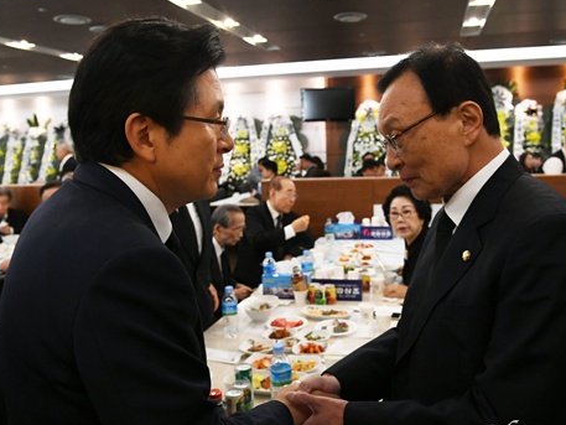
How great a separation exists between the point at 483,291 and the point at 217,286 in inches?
113

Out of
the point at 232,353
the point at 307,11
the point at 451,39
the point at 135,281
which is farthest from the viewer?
the point at 451,39

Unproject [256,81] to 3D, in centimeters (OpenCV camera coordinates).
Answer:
(-60, -306, 1228)

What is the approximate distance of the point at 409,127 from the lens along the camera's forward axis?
1.28m

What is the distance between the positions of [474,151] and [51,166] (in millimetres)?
13461

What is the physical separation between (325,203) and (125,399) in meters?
5.64

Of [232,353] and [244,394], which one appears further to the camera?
[232,353]

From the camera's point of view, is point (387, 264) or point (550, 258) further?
point (387, 264)

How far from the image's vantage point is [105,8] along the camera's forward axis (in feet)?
18.8

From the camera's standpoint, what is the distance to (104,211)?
977 millimetres

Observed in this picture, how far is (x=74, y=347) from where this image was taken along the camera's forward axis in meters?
0.90

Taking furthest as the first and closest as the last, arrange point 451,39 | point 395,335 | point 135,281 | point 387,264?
point 451,39
point 387,264
point 395,335
point 135,281

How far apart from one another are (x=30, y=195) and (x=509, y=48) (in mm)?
9205

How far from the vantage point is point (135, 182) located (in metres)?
1.07

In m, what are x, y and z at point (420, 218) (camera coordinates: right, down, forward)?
(0.99, 0.04, 3.70)

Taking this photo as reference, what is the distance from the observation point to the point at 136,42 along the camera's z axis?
3.42 ft

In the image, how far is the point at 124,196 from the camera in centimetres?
103

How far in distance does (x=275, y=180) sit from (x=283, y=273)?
1975mm

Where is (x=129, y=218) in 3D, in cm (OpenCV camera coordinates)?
(-28, 1, 98)

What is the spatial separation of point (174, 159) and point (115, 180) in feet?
0.41

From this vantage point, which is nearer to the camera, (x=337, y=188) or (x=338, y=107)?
(x=337, y=188)

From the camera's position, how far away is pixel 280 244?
16.1 feet

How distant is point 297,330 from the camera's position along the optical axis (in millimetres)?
2680
